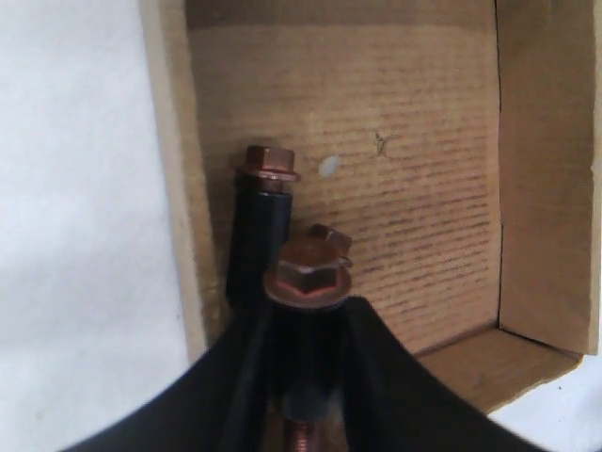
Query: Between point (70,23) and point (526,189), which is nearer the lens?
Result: Point (70,23).
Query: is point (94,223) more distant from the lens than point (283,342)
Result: Yep.
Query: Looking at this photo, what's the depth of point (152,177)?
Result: 143 millimetres.
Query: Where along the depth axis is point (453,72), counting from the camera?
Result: 194 millimetres.
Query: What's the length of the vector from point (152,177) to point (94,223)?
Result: 21 millimetres.
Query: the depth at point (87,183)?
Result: 135 millimetres.
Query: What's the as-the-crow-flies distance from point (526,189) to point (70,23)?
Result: 179 millimetres.
